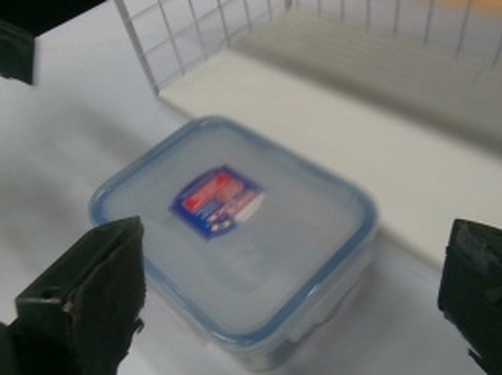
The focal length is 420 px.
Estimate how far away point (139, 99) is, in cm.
35.2
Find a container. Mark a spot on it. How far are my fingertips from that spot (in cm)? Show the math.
Where the fingertips would meet: at (284, 249), depth ≈ 11.2 cm
Container: at (239, 233), depth ≈ 17.9 cm
Forward = object depth − fingertip depth = 17.9 − 11.2 = 6.7 cm
Right of the fingertips ≈ -1.4 cm
Down from the fingertips ≈ -0.3 cm
Straight-line distance = √(forward² + right² + down²) = √(6.7² + (-1.4)² + (-0.3)²) = 6.9 cm
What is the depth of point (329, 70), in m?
0.304
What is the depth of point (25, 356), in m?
0.067
